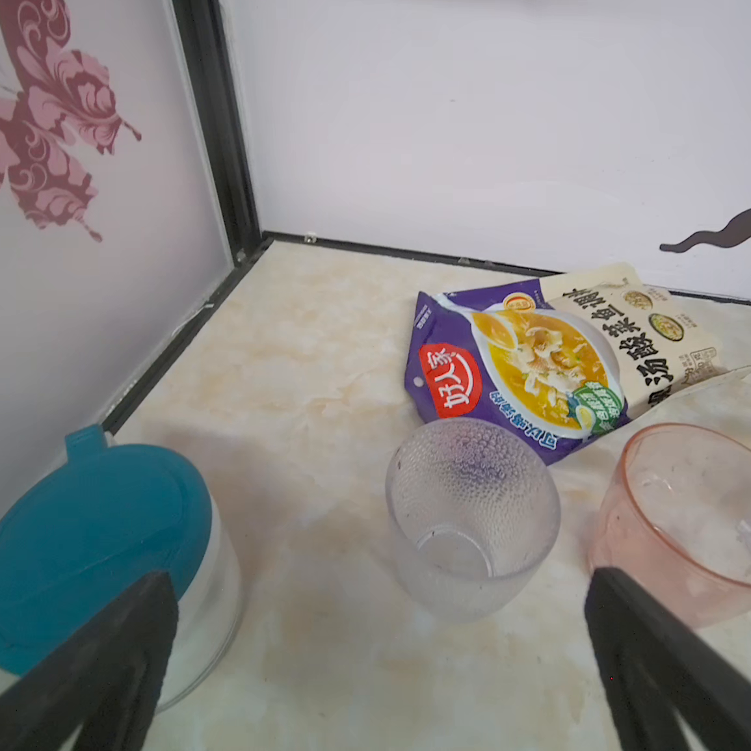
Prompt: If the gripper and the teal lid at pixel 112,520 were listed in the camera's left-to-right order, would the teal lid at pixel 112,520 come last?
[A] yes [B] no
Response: B

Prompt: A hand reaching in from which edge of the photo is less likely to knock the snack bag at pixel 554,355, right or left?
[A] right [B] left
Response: B

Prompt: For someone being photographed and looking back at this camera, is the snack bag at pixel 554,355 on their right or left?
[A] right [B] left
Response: B

